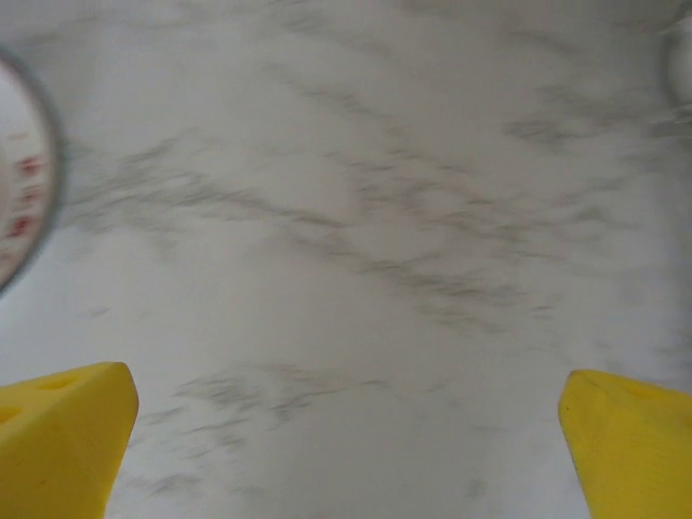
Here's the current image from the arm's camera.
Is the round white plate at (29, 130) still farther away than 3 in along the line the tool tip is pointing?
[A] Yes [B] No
[A] Yes
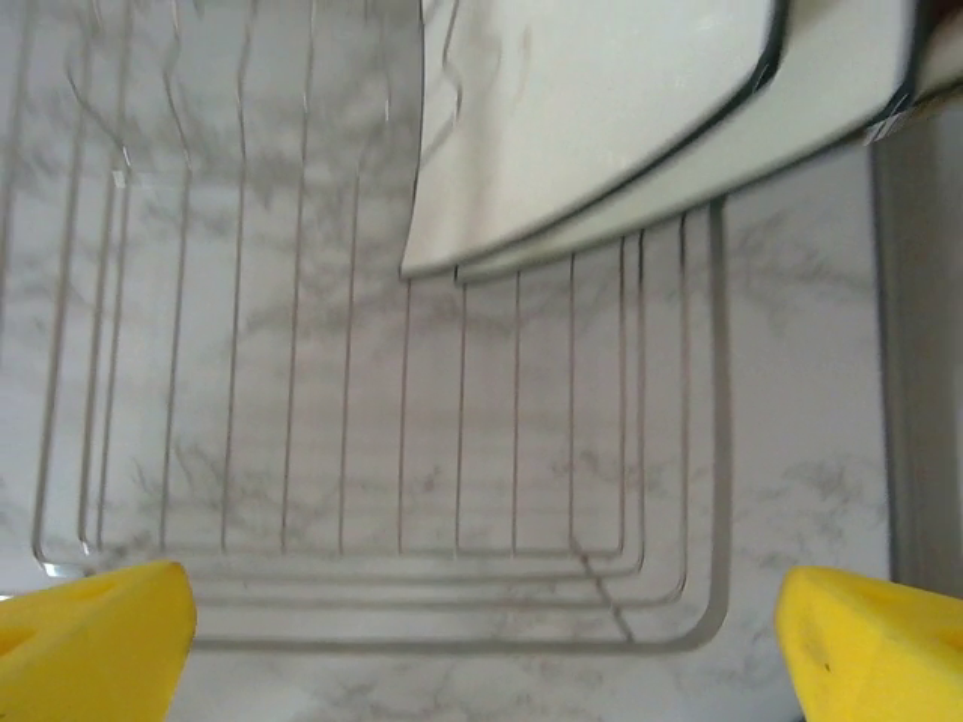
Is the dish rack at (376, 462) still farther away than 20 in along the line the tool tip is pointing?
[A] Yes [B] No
[B] No
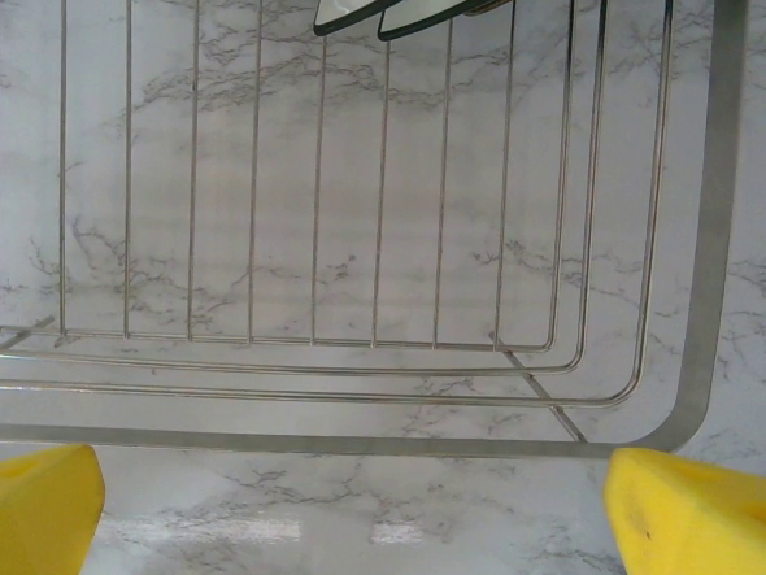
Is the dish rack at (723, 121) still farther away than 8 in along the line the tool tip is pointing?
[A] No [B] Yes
[A] No
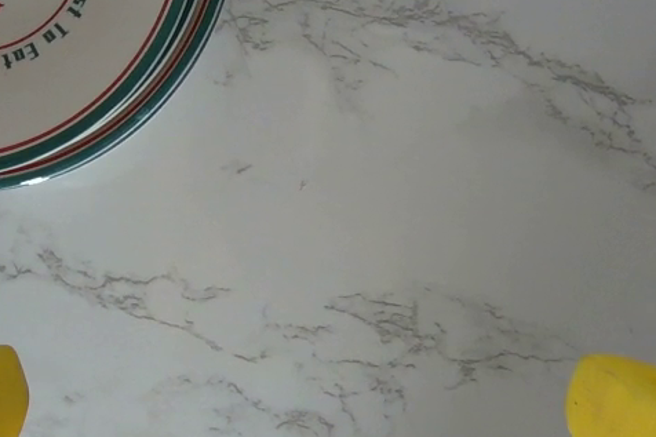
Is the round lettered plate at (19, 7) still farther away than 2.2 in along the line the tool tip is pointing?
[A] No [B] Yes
[B] Yes
